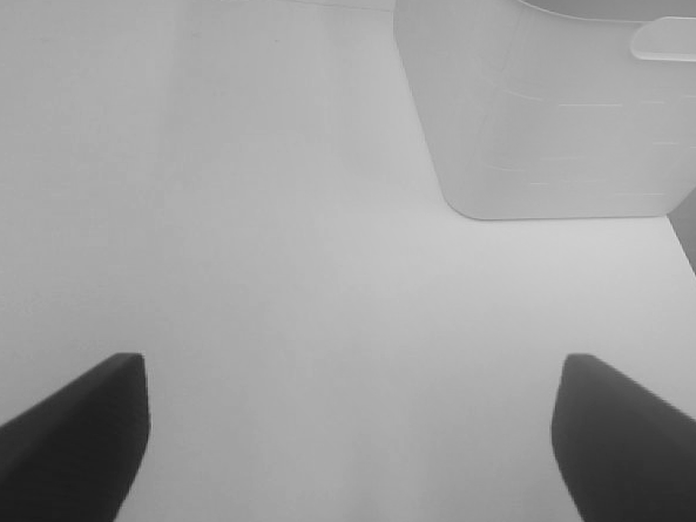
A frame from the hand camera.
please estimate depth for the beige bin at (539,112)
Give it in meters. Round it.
0.38 m

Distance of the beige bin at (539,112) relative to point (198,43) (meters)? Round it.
0.38 m

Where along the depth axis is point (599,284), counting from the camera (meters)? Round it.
0.44 m

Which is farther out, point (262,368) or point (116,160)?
Point (116,160)

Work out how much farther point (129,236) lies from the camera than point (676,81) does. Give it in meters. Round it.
0.07 m

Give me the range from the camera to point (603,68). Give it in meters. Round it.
0.35 m

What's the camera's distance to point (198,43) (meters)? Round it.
0.60 m

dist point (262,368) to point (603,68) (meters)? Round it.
0.28 m

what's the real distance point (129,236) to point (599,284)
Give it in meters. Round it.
0.35 m

